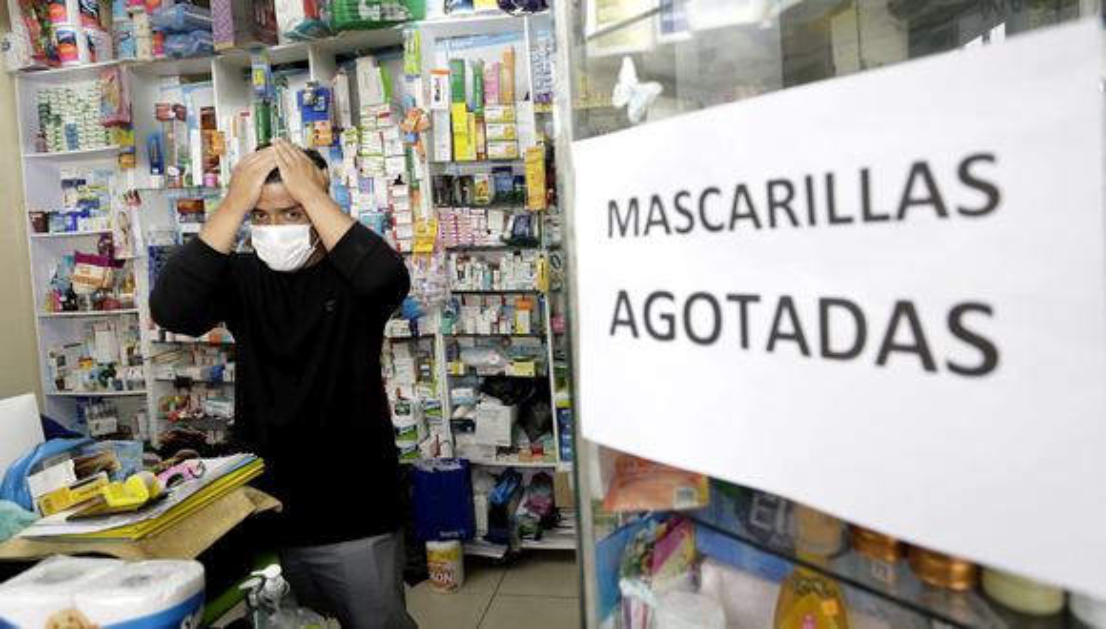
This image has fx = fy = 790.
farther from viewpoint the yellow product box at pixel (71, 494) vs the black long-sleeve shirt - the black long-sleeve shirt
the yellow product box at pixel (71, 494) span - 0.13 meters
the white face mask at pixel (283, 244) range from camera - 1.69 meters
